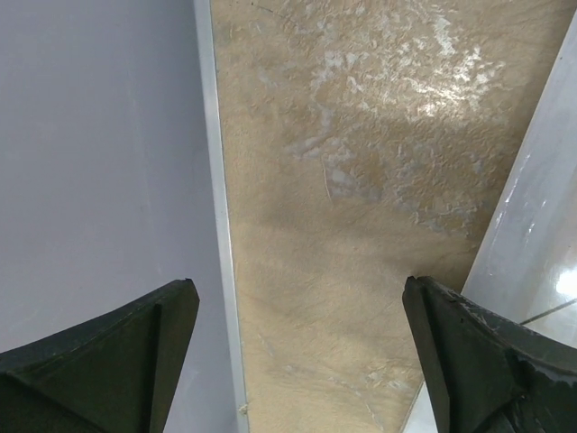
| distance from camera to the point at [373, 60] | 12.9 cm |
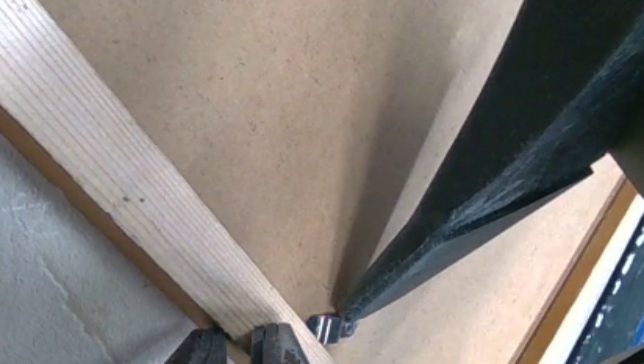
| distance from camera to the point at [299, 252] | 16.5 cm |
